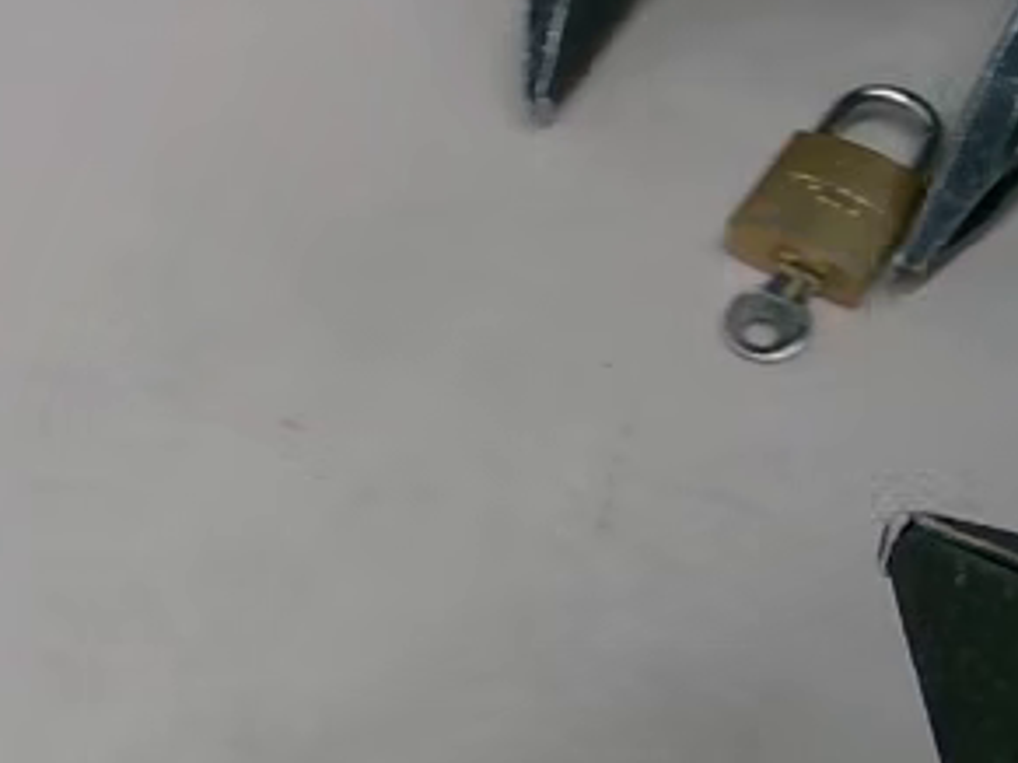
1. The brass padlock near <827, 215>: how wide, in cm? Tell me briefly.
The brass padlock near <827, 215> measures 2.3 centimetres across.
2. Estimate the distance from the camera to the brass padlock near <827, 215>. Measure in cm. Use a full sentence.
In camera coordinates, the brass padlock near <827, 215> has a depth of 21.1 centimetres.
